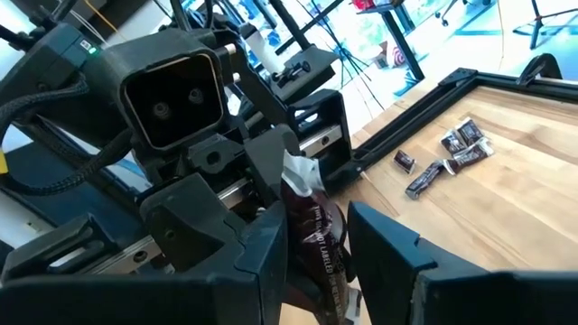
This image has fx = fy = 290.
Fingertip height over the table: 11.9 inches.
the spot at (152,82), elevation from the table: 14.9 inches.
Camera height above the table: 14.3 inches.
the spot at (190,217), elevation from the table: 12.9 inches.
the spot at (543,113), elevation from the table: 0.0 inches.
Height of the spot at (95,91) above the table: 15.8 inches.
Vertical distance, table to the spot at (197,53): 14.8 inches.
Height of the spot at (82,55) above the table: 16.6 inches.
